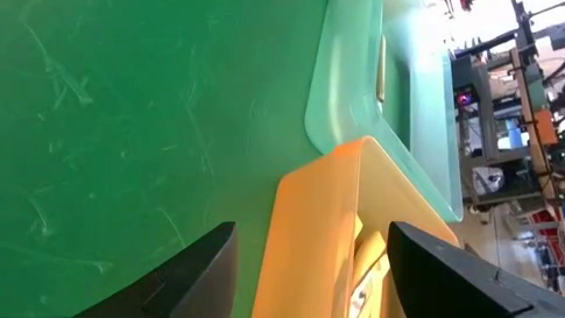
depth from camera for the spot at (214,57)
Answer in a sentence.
The camera depth at the spot at (214,57) is 9 in.
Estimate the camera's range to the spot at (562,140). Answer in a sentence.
The spot at (562,140) is at a depth of 138 in.
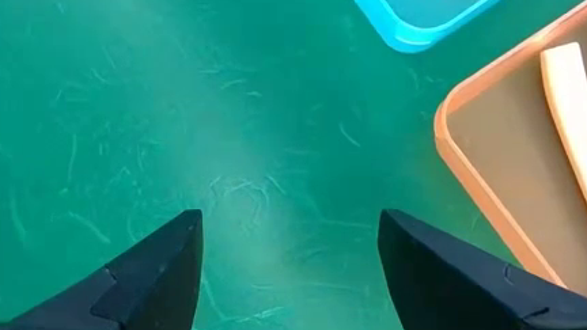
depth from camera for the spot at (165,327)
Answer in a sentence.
The camera depth at the spot at (165,327) is 3 in.
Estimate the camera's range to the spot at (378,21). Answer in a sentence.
The spot at (378,21) is at a depth of 10 in.
